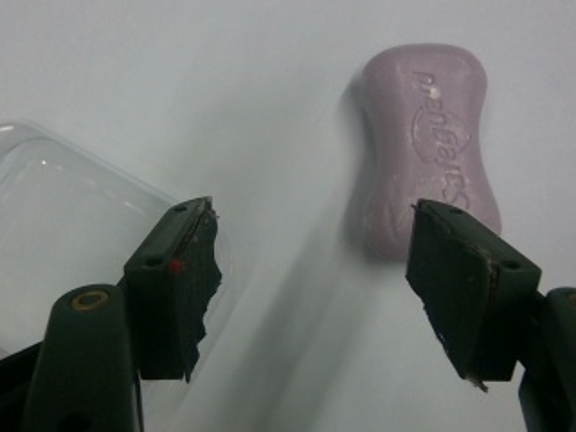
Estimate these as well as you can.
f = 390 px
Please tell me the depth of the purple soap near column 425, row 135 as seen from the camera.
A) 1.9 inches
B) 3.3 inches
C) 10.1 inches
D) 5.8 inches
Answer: D) 5.8 inches
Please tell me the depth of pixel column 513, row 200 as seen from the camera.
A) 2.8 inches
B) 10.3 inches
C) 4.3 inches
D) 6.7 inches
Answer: D) 6.7 inches
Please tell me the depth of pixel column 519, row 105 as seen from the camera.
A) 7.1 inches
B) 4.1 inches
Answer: A) 7.1 inches
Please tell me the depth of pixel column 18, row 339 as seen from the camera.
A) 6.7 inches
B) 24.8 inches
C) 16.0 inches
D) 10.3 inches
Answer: A) 6.7 inches
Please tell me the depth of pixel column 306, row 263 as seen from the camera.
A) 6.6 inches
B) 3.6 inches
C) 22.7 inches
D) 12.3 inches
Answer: A) 6.6 inches
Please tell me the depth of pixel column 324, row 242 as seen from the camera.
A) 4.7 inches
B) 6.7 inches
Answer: B) 6.7 inches
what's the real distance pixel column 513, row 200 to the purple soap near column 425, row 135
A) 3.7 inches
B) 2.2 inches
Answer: B) 2.2 inches
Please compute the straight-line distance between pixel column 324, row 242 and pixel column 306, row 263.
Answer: 0.5 inches
